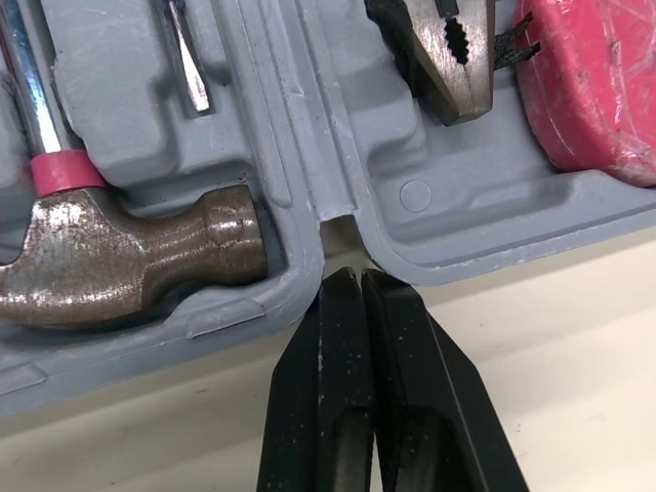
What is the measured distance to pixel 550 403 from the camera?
115 millimetres

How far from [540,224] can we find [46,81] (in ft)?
0.39

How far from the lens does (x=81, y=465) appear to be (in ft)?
0.34

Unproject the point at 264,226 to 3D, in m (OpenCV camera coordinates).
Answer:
(-0.015, -0.005, 0.092)

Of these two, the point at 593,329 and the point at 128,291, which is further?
the point at 593,329

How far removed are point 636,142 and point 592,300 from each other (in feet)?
0.15

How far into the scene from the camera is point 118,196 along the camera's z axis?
9.3cm

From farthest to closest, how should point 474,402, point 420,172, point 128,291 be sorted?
point 420,172
point 128,291
point 474,402

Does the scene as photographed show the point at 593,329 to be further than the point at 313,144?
Yes

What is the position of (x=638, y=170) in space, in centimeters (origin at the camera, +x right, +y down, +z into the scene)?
(7.3, -1.9, 9.4)

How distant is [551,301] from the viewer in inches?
4.42

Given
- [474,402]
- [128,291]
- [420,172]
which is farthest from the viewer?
[420,172]

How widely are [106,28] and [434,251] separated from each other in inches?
3.43

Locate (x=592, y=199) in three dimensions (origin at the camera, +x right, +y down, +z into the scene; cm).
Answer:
(6.6, -1.3, 9.9)

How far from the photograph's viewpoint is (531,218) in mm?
100

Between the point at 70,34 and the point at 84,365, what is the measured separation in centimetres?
7.0

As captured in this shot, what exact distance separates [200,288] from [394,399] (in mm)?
50

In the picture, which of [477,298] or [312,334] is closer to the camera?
[312,334]

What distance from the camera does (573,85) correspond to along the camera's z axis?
0.316 ft

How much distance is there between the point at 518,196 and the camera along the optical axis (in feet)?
0.35

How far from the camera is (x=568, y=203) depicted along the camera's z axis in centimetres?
9.9

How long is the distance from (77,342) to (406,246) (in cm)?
7.3

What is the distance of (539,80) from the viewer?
103 mm
